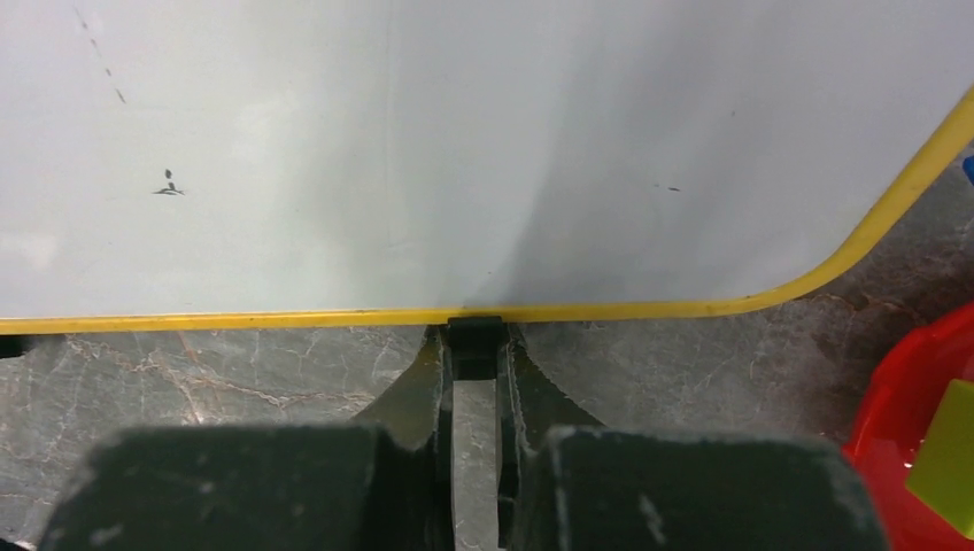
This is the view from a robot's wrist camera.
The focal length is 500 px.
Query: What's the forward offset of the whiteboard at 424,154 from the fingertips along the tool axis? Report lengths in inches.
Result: ~0.4 in
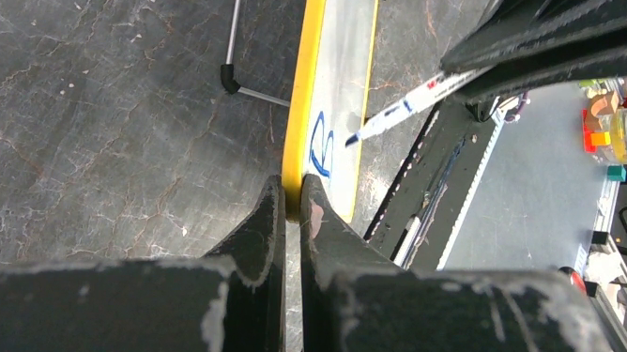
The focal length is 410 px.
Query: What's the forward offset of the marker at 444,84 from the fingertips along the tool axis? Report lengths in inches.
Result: ~2.0 in
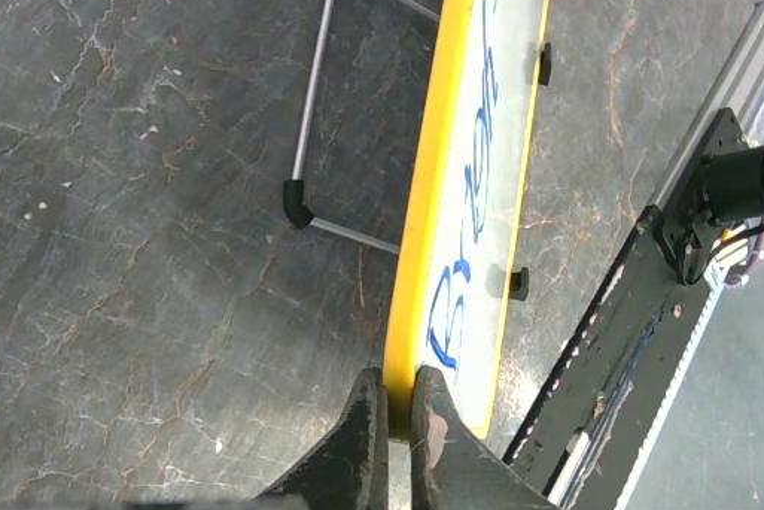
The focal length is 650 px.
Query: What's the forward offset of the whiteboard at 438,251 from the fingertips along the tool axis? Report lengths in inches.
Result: ~0.6 in
